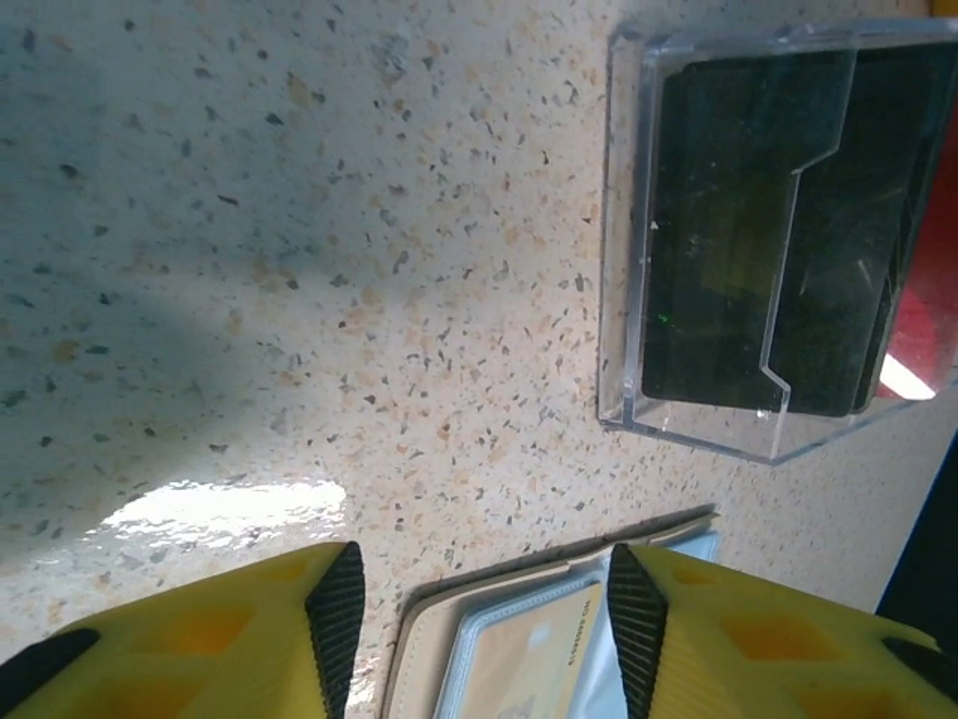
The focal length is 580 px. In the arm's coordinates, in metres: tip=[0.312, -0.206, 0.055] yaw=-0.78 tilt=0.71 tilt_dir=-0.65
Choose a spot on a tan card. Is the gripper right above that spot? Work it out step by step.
Tan card: at (542, 649)
Going straight down, the gripper lands at: (354, 459)
Error right in the image ~ 0.055 m
Error up in the image ~ -0.089 m
Image right, in the arm's axes = (cos(yaw), sin(yaw)) = (cos(-0.78), sin(-0.78)) = (0.711, -0.703)
Image up, in the arm's axes = (-sin(yaw), cos(yaw)) = (0.703, 0.711)
Move = error right * image right + error up * image up = 0.055 * (0.711, -0.703) + (-0.089) * (0.703, 0.711) = (-0.023, -0.102) m
Goal = tip + move = (0.312, -0.206) + (-0.023, -0.102) = (0.289, -0.308) m
Distance to move = sqrt((-0.023)**2 + (-0.102)**2) = 0.105 m
Lined up (within 0.02 m)? 0.105 >= 0.02, so no
